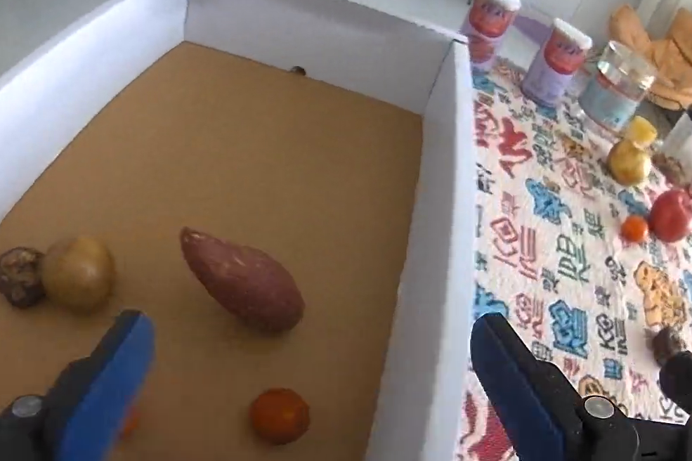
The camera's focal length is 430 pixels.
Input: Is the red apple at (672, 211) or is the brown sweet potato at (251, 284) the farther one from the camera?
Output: red apple
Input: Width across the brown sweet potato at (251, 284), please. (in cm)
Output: 3.7
